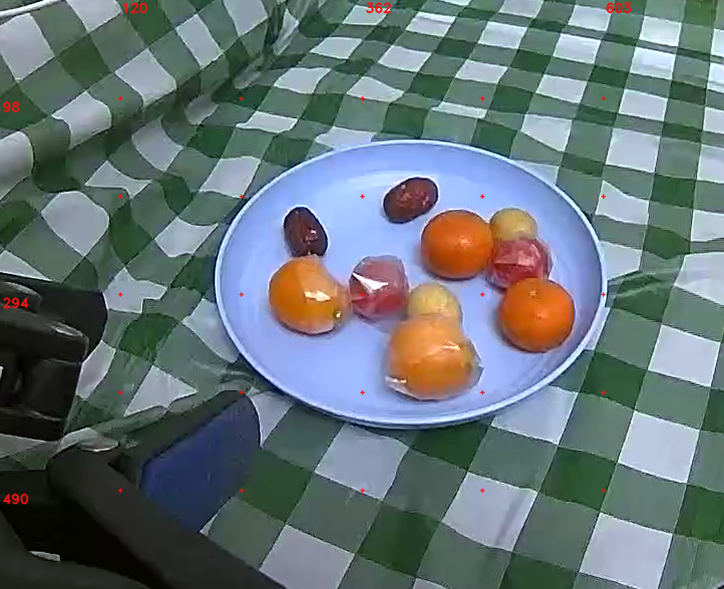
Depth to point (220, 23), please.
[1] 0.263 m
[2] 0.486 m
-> 2
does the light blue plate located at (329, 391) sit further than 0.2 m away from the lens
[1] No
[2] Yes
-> 2
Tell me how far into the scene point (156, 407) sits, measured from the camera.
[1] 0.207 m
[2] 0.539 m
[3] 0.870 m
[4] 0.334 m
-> 4
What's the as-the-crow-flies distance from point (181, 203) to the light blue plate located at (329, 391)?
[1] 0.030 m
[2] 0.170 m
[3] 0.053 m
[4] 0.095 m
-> 2
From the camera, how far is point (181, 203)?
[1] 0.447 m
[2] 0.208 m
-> 1
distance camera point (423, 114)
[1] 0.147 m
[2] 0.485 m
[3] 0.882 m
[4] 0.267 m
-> 2
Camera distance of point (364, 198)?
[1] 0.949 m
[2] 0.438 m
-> 2
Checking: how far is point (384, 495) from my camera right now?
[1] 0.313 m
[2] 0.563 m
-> 1
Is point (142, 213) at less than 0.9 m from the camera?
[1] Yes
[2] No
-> 1
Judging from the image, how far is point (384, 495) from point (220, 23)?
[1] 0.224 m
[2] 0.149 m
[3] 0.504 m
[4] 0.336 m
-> 4
